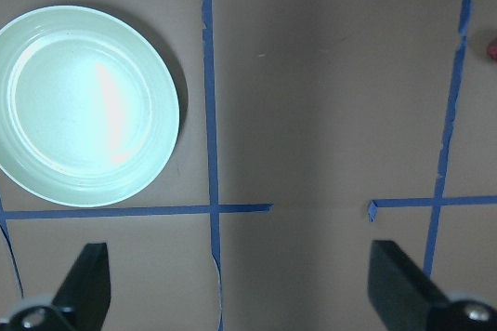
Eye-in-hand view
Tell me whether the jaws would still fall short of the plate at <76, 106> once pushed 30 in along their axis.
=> No
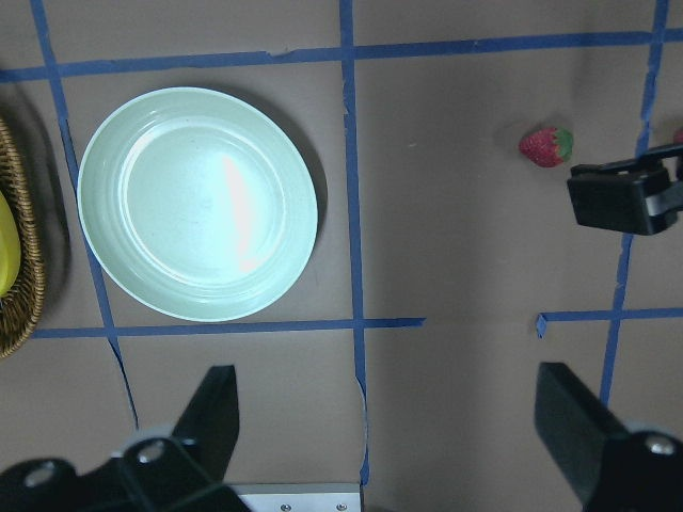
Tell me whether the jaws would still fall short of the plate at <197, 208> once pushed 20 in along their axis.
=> No
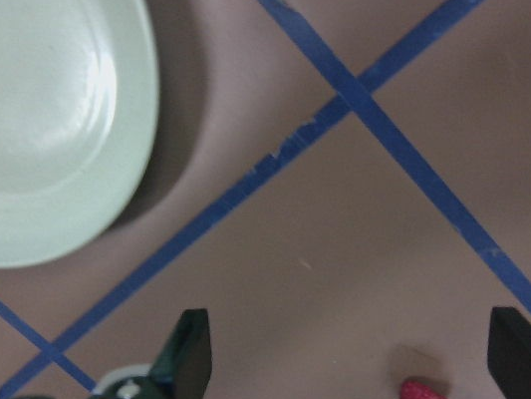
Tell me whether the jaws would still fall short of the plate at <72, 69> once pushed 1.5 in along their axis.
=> Yes
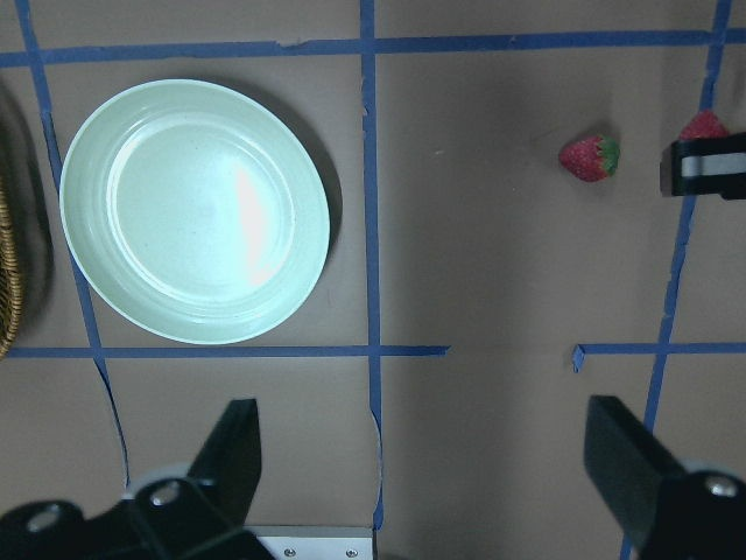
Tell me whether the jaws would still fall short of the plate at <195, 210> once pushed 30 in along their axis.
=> No
